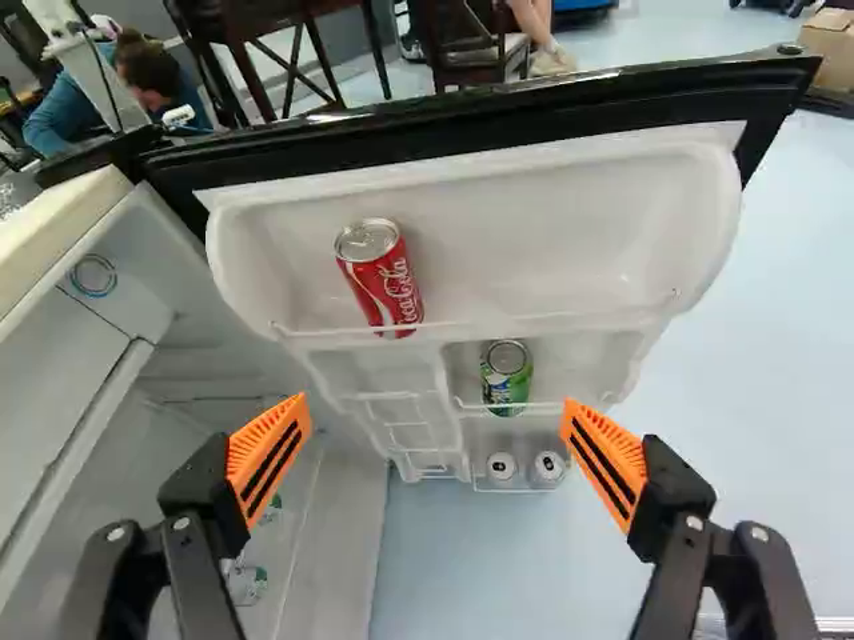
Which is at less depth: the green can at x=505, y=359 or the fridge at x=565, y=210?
the fridge

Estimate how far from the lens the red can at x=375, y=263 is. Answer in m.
0.241 m

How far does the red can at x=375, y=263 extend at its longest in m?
0.092 m

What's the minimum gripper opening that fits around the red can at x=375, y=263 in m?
0.050 m

